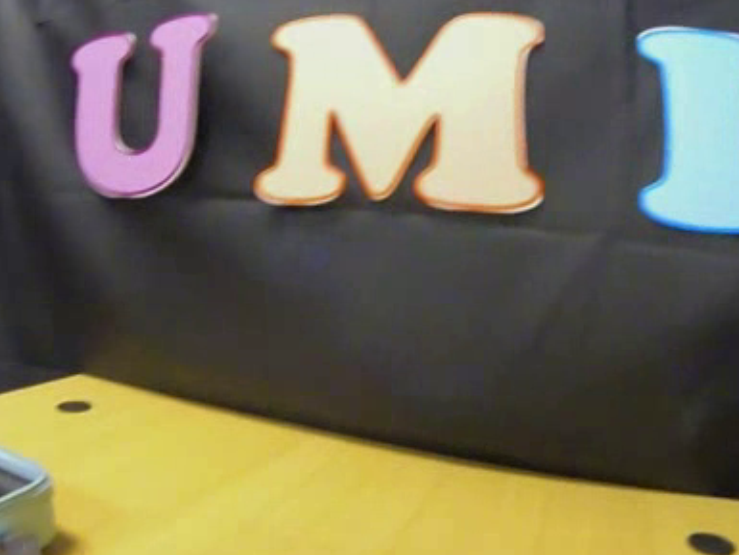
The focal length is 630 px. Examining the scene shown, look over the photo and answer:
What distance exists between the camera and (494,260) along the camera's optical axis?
0.731 metres

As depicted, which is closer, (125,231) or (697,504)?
(697,504)

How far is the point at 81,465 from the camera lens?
2.022 feet

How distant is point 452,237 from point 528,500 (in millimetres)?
363

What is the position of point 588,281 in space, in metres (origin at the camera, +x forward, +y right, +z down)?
(0.700, 0.260, 0.000)

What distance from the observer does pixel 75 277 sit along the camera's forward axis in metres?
0.898

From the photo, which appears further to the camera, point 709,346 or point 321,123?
point 321,123

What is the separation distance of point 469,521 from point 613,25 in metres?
0.701

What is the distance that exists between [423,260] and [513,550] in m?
0.400

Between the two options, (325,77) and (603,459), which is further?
(325,77)

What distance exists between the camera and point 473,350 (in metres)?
0.740

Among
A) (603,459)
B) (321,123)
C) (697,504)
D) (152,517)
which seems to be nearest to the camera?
(152,517)

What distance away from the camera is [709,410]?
0.659m

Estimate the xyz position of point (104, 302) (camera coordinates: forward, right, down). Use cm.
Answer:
(88.6, -40.7, 3.4)

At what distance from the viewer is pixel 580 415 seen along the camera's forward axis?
2.311 ft

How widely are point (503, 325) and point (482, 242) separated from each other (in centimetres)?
11.6

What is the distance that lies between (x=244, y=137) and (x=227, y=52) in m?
0.159

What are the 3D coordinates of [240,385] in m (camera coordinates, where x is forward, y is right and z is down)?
(0.832, -0.180, 0.168)

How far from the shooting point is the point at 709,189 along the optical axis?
658mm

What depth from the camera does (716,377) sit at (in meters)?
0.656

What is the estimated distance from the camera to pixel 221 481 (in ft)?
2.026

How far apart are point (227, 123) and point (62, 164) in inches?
12.08

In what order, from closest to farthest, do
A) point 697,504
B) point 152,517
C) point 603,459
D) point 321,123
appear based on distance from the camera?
point 152,517
point 697,504
point 603,459
point 321,123
